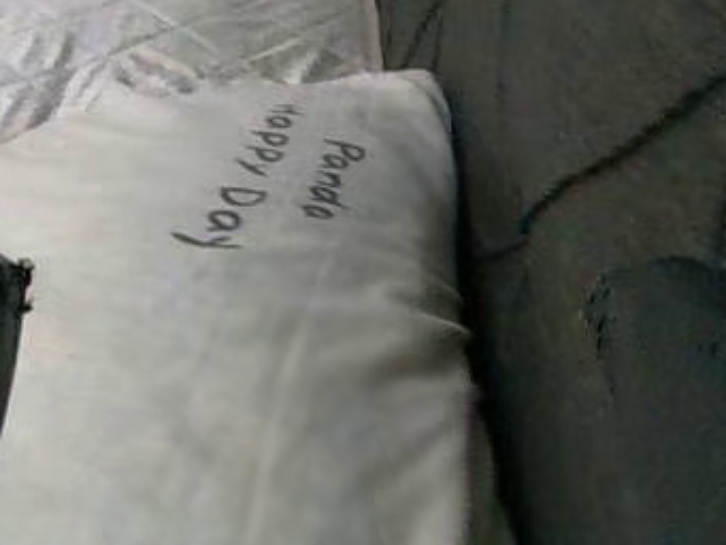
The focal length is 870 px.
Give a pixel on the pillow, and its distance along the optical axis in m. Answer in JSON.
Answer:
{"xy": [241, 380], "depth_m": 0.333}

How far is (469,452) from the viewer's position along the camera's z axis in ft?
1.17

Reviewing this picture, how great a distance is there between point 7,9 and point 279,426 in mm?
785

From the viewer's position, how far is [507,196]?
1.399 ft

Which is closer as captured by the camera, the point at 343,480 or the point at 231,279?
the point at 343,480

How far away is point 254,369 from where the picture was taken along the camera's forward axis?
339 mm

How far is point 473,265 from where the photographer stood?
0.48 m

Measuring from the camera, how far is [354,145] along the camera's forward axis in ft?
1.61

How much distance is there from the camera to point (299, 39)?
923 millimetres

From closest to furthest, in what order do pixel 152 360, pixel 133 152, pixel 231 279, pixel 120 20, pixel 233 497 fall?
pixel 233 497, pixel 152 360, pixel 231 279, pixel 133 152, pixel 120 20

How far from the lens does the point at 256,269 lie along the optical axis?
383mm

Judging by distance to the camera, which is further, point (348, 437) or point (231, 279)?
point (231, 279)

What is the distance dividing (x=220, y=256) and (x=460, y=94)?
221mm

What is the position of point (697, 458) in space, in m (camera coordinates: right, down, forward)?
(0.031, 0.017, 0.087)

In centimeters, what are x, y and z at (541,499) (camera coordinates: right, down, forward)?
(6.8, 8.8, 35.4)

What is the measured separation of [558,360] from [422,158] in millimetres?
195

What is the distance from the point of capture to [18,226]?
0.41 metres

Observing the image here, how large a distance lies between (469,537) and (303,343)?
0.10 meters
